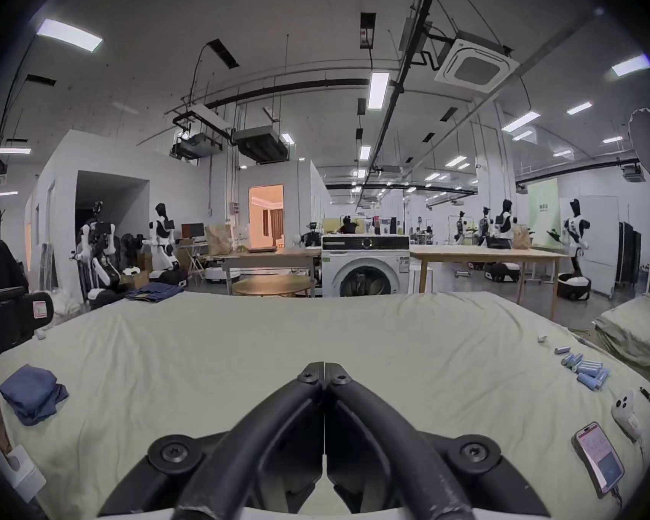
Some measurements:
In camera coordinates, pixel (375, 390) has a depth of 1 foot.
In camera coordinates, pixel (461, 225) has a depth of 18 feet.
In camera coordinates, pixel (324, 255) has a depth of 5 feet.
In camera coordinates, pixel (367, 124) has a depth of 24 feet.
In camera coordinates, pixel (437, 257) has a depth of 4 feet.
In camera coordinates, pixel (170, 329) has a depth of 2 feet.
